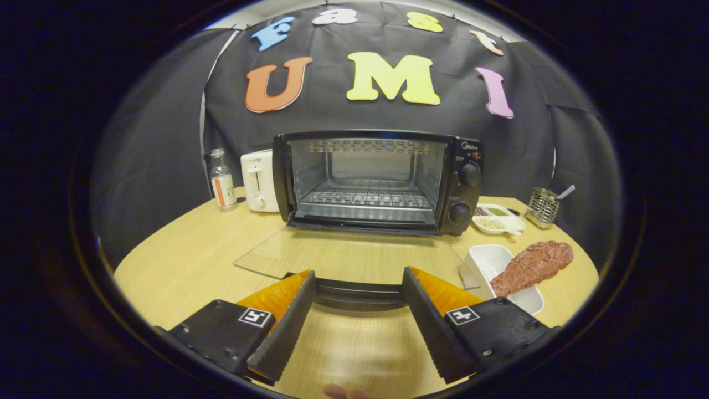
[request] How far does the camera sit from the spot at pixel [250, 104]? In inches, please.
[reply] about 21.2 in
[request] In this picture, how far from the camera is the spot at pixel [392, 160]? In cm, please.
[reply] about 45.9 cm
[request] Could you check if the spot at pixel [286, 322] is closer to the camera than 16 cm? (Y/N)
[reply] Y
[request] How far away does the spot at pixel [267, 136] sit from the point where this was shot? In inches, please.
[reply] about 23.4 in
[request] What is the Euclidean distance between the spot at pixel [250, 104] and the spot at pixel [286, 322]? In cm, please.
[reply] about 85.1 cm
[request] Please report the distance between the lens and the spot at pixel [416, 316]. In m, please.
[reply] about 0.092 m
